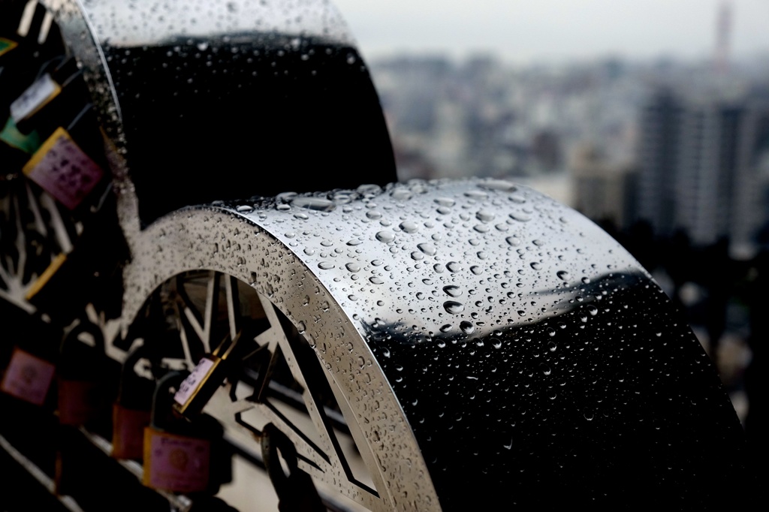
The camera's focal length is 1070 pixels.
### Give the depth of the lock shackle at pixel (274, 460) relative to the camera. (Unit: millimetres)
497 millimetres

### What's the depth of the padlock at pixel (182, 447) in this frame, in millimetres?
574 millimetres

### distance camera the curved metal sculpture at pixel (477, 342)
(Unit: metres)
0.454 metres

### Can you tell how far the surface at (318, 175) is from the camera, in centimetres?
64.2 centimetres

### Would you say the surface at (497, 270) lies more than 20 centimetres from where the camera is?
Yep

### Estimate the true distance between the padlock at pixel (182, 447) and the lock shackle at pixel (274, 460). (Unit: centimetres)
9.6 centimetres

